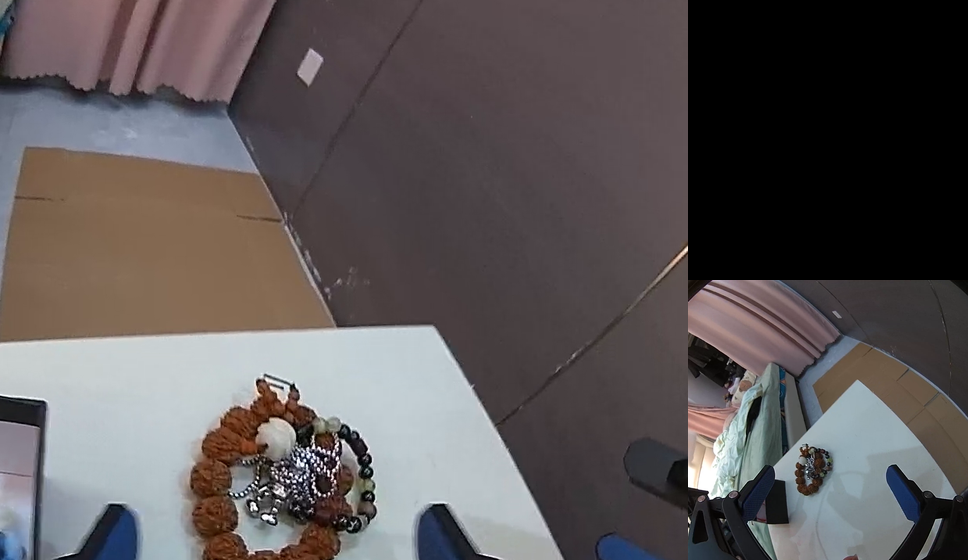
What's the distance to the dark wall at column 544, row 114 from the camera position?
[A] 27.2 inches [B] 18.4 inches [C] 40.3 inches
Answer: A
distance from camera to the point at column 306, row 265?
[A] 75.4 inches [B] 45.7 inches [C] 124.4 inches
Answer: B
Please tell me the depth of the point at column 135, row 465 as seen from the camera.
[A] 7.3 inches [B] 4.6 inches
Answer: A
Estimate the distance from the camera to the point at column 163, row 163.
[A] 25.3 inches [B] 13.3 inches [C] 47.9 inches
Answer: C
